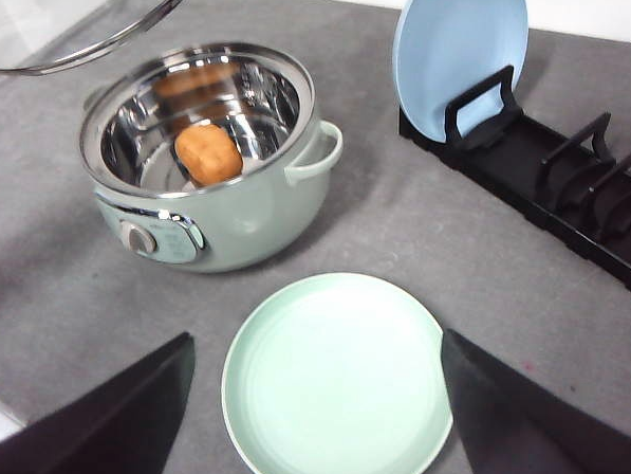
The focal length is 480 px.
farther item, the surface at (x=519, y=127) vs the surface at (x=593, y=400):
The surface at (x=519, y=127)
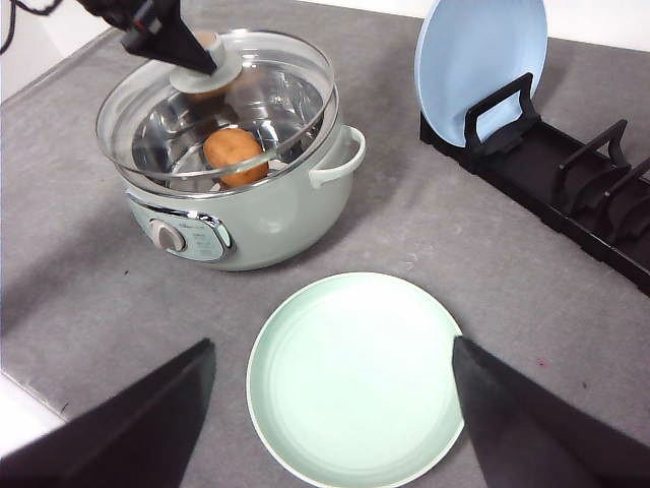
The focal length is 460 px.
farther item, the surface at (x=373, y=90) vs the surface at (x=57, y=397):
The surface at (x=373, y=90)
